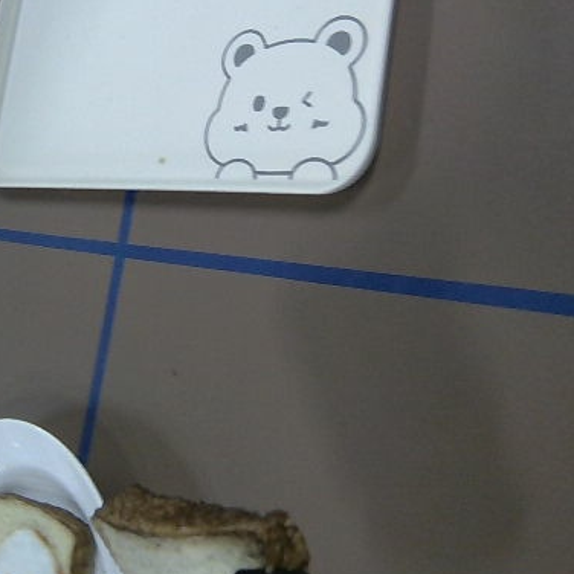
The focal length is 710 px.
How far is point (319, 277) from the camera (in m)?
0.405
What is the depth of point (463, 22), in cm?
38.3
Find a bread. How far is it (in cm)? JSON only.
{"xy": [174, 545], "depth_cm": 15.6}
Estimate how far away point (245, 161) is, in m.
0.450
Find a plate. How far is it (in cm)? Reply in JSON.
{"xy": [196, 14], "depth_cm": 50.3}
